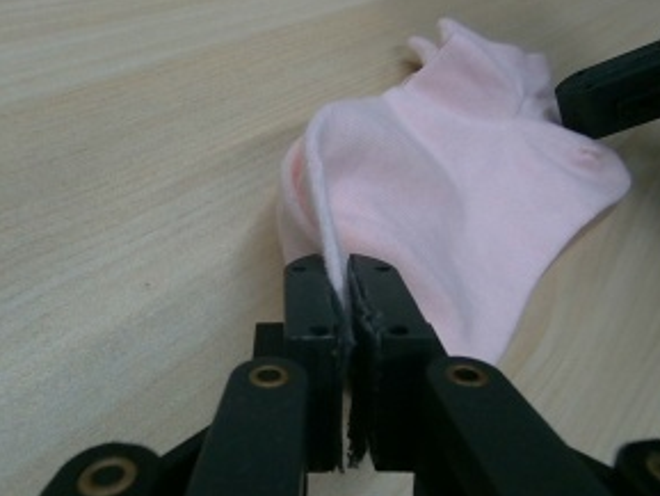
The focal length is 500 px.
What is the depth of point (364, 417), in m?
0.084
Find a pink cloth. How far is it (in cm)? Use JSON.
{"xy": [439, 181], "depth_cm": 16.3}
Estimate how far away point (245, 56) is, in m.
0.168
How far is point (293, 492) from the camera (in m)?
0.051
